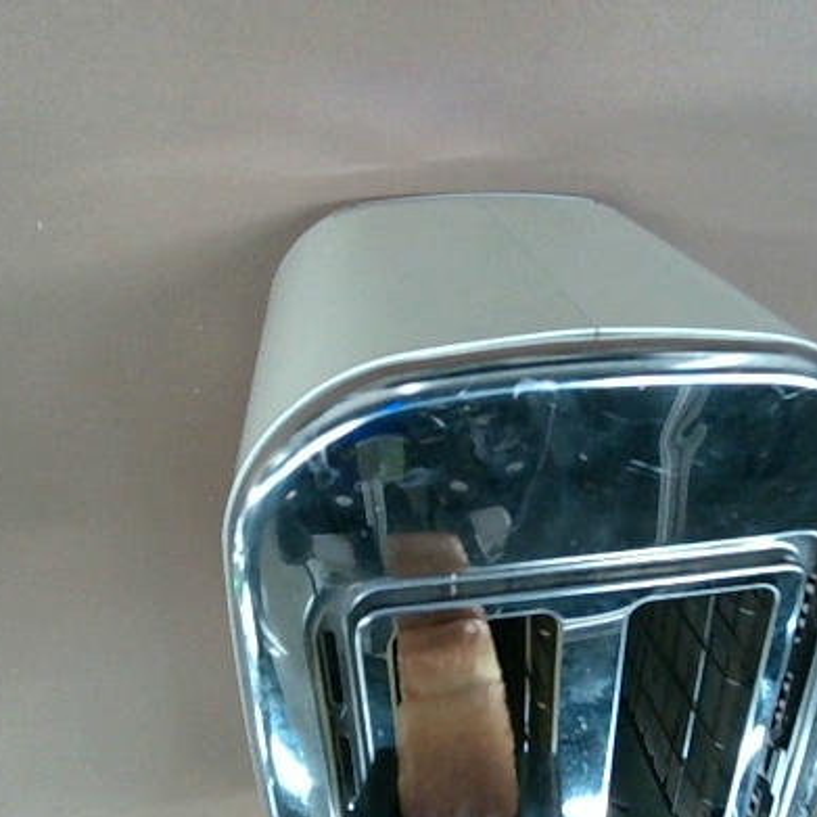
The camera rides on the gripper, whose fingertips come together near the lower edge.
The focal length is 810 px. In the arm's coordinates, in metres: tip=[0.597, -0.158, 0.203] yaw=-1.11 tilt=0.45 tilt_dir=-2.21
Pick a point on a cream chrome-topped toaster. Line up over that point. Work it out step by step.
Cream chrome-topped toaster: pixel (563, 607)
Spot straight below the gripper: (389, 414)
Gap right in the image ≈ 0.025 m
Gap up in the image ≈ 0.028 m (measured in the arm's xy plane; from this camera angle, the point appears below the landing spot)
Image right, in the arm's axes = (cos(yaw), sin(yaw)) = (cos(-1.11), sin(-1.11)) = (0.445, -0.896)
Image up, in the arm's axes = (-sin(yaw), cos(yaw)) = (0.896, 0.445)
Move = gap right · image right + gap up · image up = 0.025 · (0.445, -0.896) + 0.028 · (0.896, 0.445) = (0.036, -0.010) m
Goal = tip + move = (0.597, -0.158) + (0.036, -0.010) = (0.633, -0.168) m
Distance to move = √(0.036² + (-0.010)²) = 0.037 m
Lined up before moving (within 0.02 m)? 0.037 ≥ 0.02, so no
